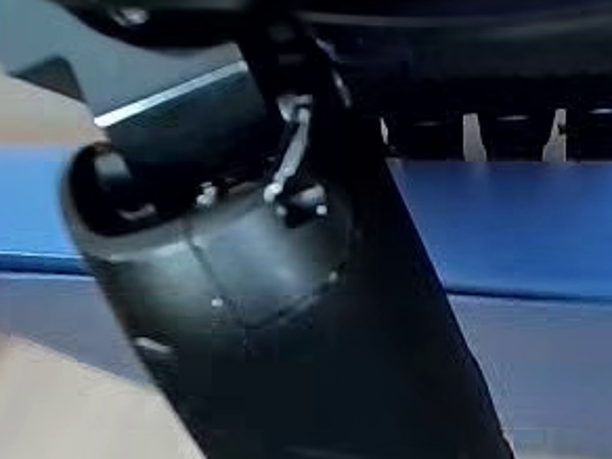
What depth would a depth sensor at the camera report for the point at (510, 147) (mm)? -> 115 mm.
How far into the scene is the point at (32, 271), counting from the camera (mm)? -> 155 mm.
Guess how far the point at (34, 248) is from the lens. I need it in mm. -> 146 mm.
